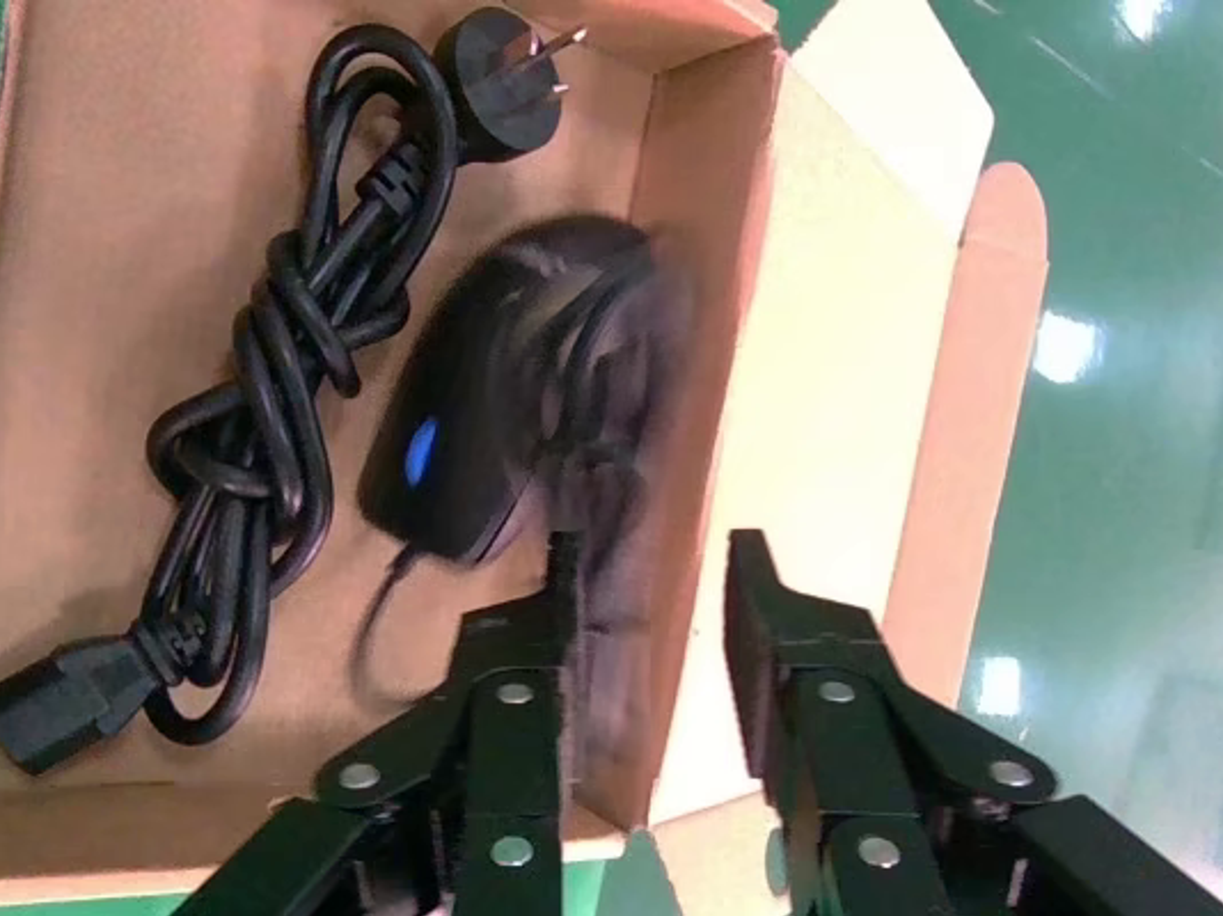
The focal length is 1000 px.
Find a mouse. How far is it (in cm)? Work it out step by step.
Position in the image: (532, 383)
Endpoints: (479, 564), (570, 216)
Apparent size = sqrt((570 - 479)^2 + (564 - 216)^2) = 360 px
True size: about 9.8 cm
Depth = focal length * true size / apparent size = 1000 * 9.8 / 360 = 27.2 cm
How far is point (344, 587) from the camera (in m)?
0.265
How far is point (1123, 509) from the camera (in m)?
0.511
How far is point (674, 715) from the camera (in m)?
0.293
